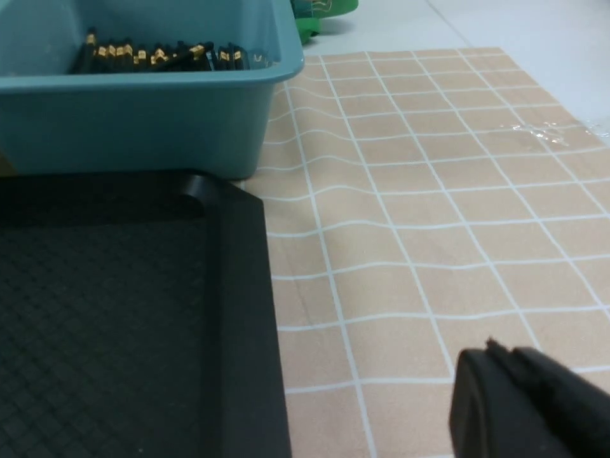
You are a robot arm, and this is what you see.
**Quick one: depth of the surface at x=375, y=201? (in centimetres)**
approx. 40 cm

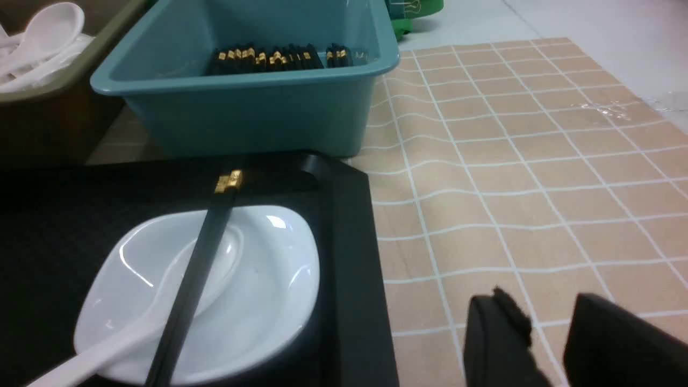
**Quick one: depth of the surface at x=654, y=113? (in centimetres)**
approx. 45 cm

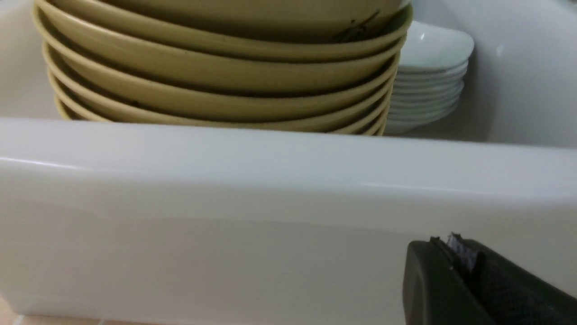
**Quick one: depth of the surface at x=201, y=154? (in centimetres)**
approx. 13 cm

